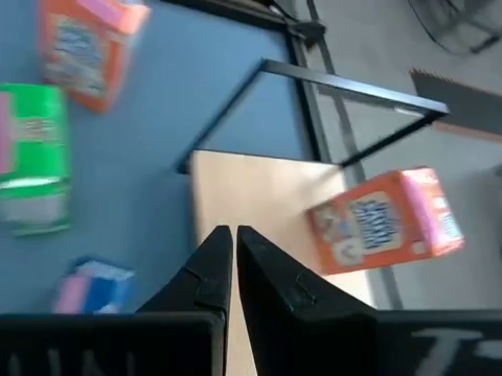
(1) Not the length, the width: how wide is the orange cereal box located at <383, 225>, in mm? Digits only.
Solution: 73
(2) How far does the orange cereal box located at <383, 225> lie from the point of view of this shot, in mm? Digits only.
Solution: 290
(3) How long is the orange cereal box located at <383, 225> at its longest point, in mm? Digits only.
Solution: 124
(4) Give me the direct distance from the green cereal box located at <27, 162> to the orange cereal box located at <383, 225>. In mm, please. Digits only.
Solution: 276
(5) Give me the range from the camera to the green cereal box located at <27, 162>. In mm, please. Digits only.
Solution: 199
